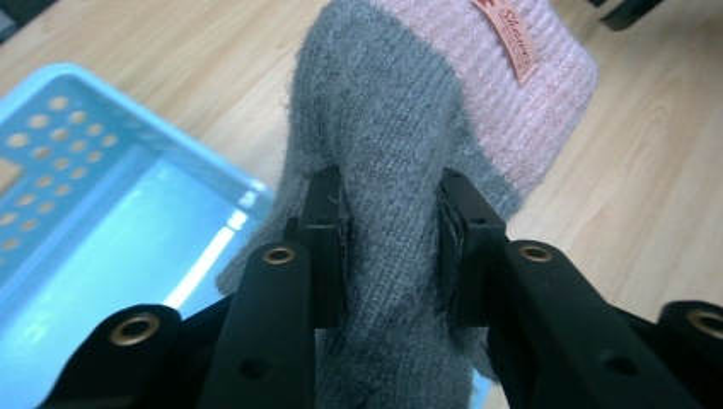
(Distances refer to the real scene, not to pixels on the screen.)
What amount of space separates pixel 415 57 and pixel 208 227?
22.7 centimetres

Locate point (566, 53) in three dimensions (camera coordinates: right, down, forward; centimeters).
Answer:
(6.7, -4.9, 12.0)

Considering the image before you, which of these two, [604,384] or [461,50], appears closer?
[604,384]

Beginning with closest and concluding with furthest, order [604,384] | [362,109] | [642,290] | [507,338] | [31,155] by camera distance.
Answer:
[604,384] → [507,338] → [362,109] → [31,155] → [642,290]

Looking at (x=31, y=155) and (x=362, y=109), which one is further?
(x=31, y=155)

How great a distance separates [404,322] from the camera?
0.282ft

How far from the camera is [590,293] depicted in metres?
0.06

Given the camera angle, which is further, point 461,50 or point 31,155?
point 31,155

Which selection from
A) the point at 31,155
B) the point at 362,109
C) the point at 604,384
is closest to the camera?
the point at 604,384

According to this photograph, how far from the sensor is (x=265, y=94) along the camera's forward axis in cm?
31.0

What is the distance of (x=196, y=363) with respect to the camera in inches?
2.50

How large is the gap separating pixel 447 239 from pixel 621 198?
0.28 m

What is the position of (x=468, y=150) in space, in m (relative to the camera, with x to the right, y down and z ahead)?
(0.032, -0.016, 0.110)

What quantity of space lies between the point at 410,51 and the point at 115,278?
0.27 m

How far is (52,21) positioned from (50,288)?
9.23 inches

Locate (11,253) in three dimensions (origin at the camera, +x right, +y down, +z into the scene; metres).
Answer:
(-0.233, 0.032, 0.244)

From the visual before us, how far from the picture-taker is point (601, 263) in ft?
0.92

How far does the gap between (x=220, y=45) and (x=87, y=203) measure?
168 mm

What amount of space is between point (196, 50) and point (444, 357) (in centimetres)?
33.1

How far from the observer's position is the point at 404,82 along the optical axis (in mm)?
94

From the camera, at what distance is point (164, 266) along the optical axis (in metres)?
0.27

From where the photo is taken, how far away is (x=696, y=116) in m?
0.32

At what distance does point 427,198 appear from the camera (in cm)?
9.1
